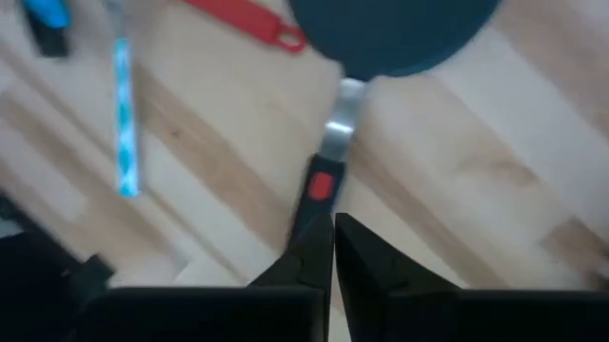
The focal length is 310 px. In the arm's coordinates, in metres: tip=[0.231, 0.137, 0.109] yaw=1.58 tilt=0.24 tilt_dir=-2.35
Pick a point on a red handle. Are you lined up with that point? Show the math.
Red handle: at (250, 17)
Spot straight below the gripper: (347, 170)
Gap right in the picture ≈ -0.068 m
Gap up in the picture ≈ 0.104 m
Picture right, in the arm's axes = (cos(yaw), sin(yaw)) = (cos(1.58), sin(1.58)) = (-0.009, 1.000)
Picture up, in the arm's axes = (-sin(yaw), cos(yaw)) = (-1.000, -0.009)
Move = gap right * picture right + gap up * picture up = -0.068 * (-0.009, 1.000) + 0.104 * (-1.000, -0.009) = (-0.103, -0.069) m
New position = tip + move = (0.231, 0.137) + (-0.103, -0.069) = (0.128, 0.068) m
Length of the move = sqrt((-0.103)^2 + (-0.069)^2) = 0.124 m
Lined up (within 0.02 m)? 0.124 >= 0.02, so no
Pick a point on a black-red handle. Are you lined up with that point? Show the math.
Black-red handle: at (320, 189)
Spot straight below the gripper: (347, 170)
Gap right in the picture ≈ -0.018 m
Gap up in the picture ≈ -0.012 m
Picture right, in the arm's axes = (cos(yaw), sin(yaw)) = (cos(1.58), sin(1.58)) = (-0.009, 1.000)
Picture up, in the arm's axes = (-sin(yaw), cos(yaw)) = (-1.000, -0.009)
Move = gap right * picture right + gap up * picture up = -0.018 * (-0.009, 1.000) + (-0.012) * (-1.000, -0.009) = (0.012, -0.018) m
New position = tip + move = (0.231, 0.137) + (0.012, -0.018) = (0.243, 0.119) m
Length of the move = sqrt(0.012^2 + (-0.018)^2) = 0.022 m
Lined up (within 0.02 m)? 0.022 >= 0.02, so no
